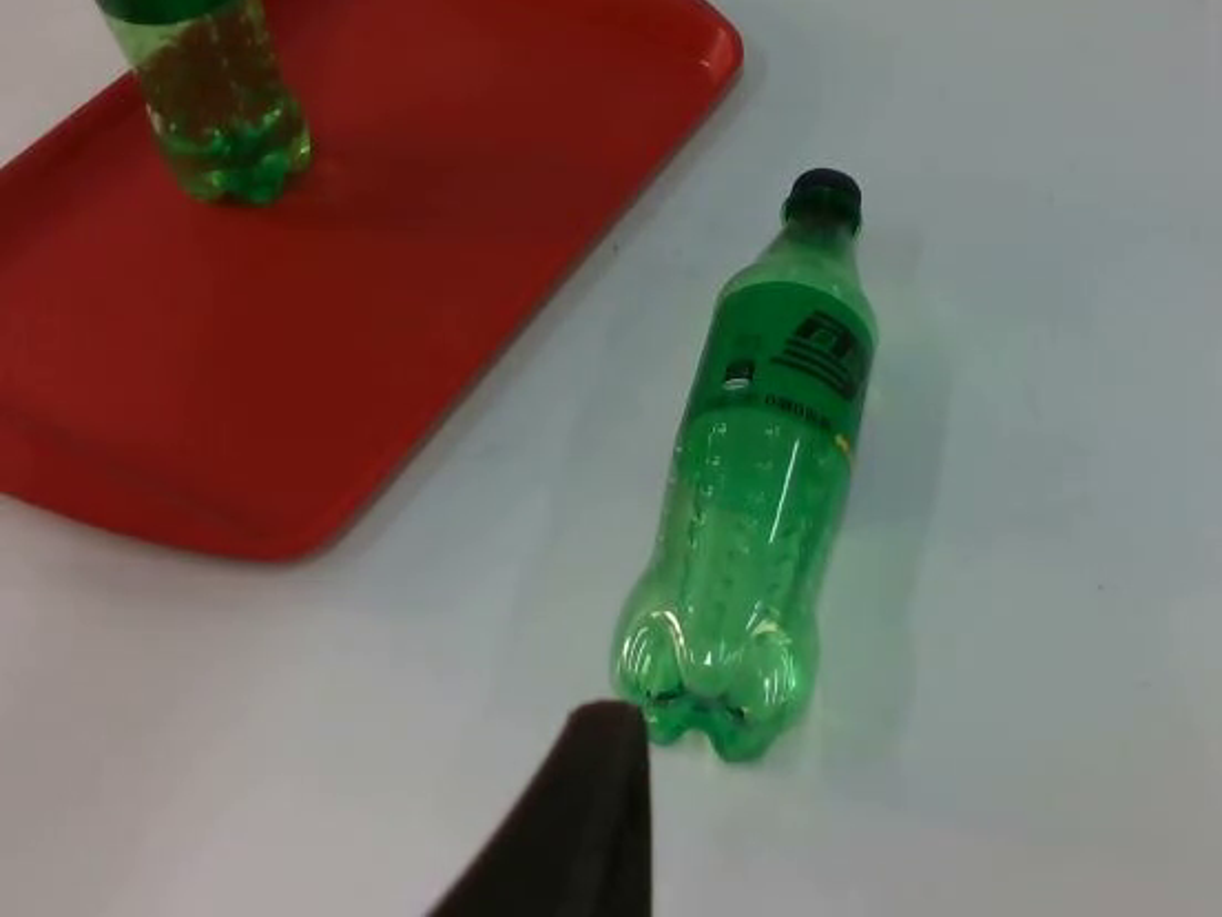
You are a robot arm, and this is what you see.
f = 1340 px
To pick up the green plastic bottle, how wide is it across (metres)?
Answer: Approximately 0.060 m.
What's the z-distance of the black cap from the camera (metres)?
Answer: Roughly 0.530 m from the viewpoint.
